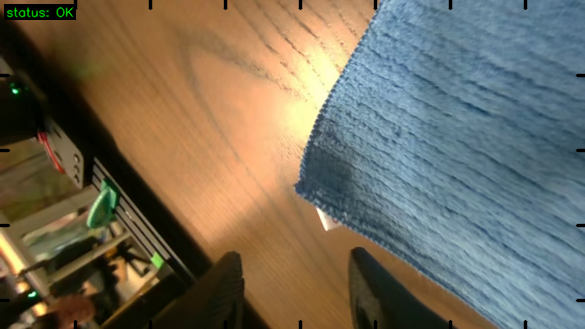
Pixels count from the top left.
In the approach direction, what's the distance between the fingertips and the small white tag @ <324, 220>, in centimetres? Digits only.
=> 7.5
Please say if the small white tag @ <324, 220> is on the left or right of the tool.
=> right
